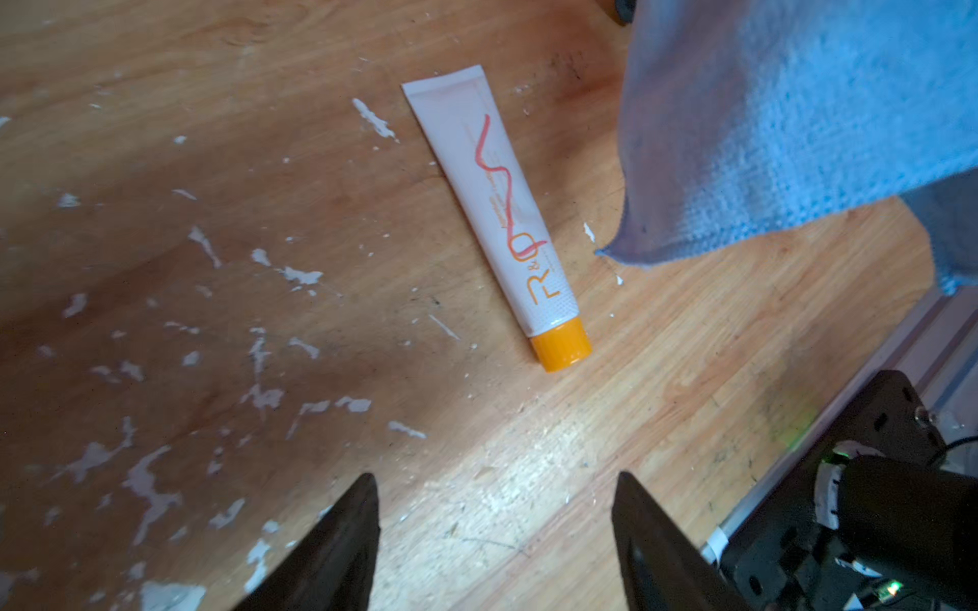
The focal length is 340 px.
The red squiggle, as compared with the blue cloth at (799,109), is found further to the left in the image.
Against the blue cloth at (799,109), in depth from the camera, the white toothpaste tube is farther.
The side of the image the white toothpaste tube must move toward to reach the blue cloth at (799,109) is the right.
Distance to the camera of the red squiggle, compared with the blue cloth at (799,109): farther.
